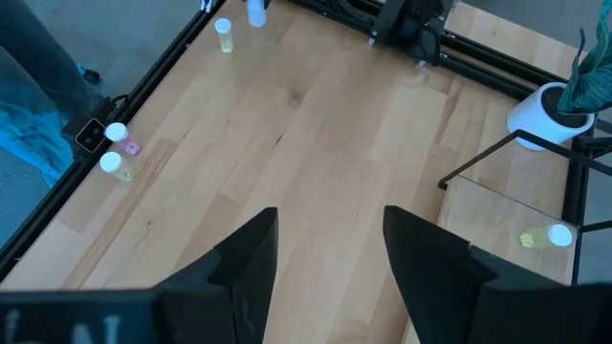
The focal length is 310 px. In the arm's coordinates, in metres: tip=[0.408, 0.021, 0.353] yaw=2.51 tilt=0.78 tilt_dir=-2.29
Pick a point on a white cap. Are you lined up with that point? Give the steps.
White cap: at (559, 233)
Going straight down, the gripper lands at: (289, 285)
Error right in the picture ≈ 0.335 m
Error up in the picture ≈ 0.055 m
Picture right, in the arm's axes = (cos(yaw), sin(yaw)) = (cos(2.51), sin(2.51)) = (-0.807, 0.590)
Picture up, in the arm's axes = (-sin(yaw), cos(yaw)) = (-0.590, -0.807)
Move = error right · picture right + error up · picture up = 0.335 · (-0.807, 0.590) + 0.055 · (-0.590, -0.807) = (-0.303, 0.153) m
Goal = tip + move = (0.408, 0.021) + (-0.303, 0.153) = (0.105, 0.174) m
Length of the move = √((-0.303)² + 0.153²) = 0.339 m
Lined up (within 0.02 m)? 0.339 ≥ 0.02, so no
